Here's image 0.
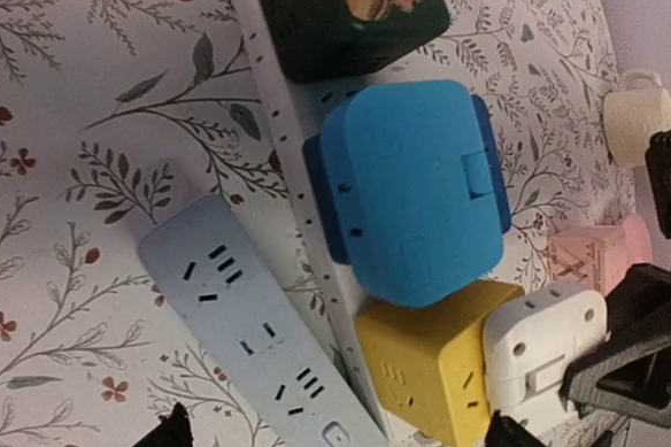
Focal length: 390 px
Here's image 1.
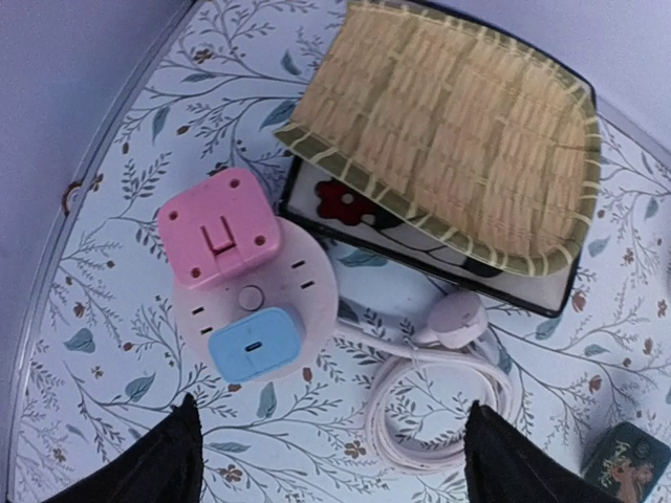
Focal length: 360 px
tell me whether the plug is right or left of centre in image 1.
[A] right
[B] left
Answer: A
